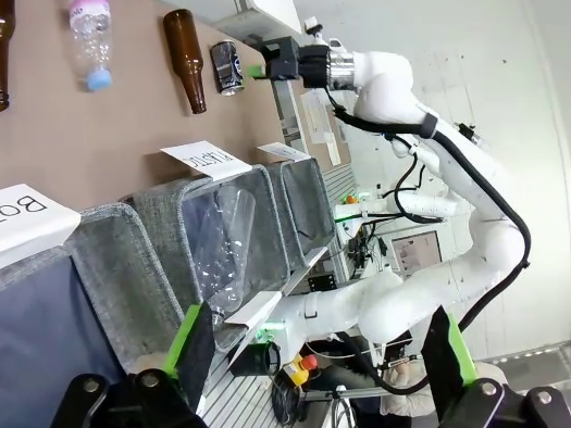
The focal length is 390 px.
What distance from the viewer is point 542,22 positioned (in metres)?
2.293

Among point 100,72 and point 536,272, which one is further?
point 536,272

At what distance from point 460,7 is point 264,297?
9.778ft

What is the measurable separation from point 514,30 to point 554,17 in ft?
1.269

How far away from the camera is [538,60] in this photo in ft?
8.024

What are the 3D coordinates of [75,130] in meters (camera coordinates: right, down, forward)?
(-0.255, -0.102, 0.427)

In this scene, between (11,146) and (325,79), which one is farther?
(325,79)

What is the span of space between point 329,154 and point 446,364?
2.346 meters

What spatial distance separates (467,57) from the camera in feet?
8.702

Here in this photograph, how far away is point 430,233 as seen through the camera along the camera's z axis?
2898mm

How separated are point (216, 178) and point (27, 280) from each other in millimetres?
278

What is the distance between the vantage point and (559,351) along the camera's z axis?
2.609 metres

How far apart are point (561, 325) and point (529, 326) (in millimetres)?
299

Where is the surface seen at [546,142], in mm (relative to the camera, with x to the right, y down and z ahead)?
(1986, -554, 2519)

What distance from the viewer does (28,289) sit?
329mm

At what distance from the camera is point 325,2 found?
294.1cm

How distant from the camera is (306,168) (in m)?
1.020

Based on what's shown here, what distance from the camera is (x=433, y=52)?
273.7 cm

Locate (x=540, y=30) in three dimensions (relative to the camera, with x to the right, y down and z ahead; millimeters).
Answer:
(1964, -1436, 2376)

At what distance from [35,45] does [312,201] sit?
2.548 ft

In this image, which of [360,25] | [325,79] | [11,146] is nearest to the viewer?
[11,146]

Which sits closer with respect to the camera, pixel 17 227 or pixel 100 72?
pixel 17 227

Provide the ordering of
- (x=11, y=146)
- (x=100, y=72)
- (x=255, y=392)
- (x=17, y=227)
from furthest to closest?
(x=255, y=392), (x=100, y=72), (x=11, y=146), (x=17, y=227)
